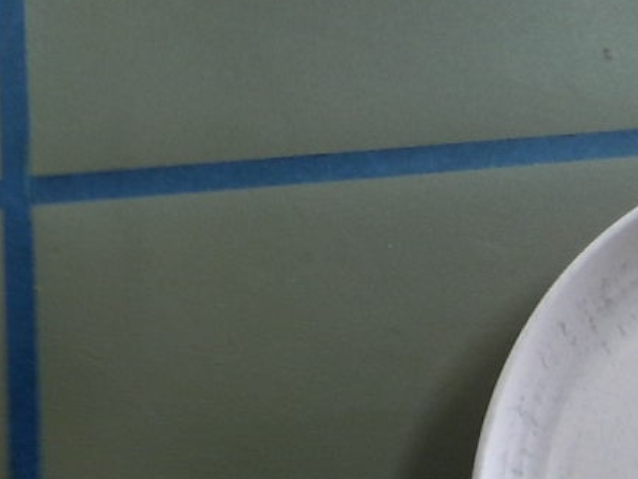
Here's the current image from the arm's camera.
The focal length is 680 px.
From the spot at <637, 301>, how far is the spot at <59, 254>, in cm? 18.8 centimeters
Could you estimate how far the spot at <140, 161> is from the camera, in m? 0.229 meters
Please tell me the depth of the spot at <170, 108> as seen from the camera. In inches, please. 9.1 inches
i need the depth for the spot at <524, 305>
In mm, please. 226 millimeters
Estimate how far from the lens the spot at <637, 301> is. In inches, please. 8.5 inches
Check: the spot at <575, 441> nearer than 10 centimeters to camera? no
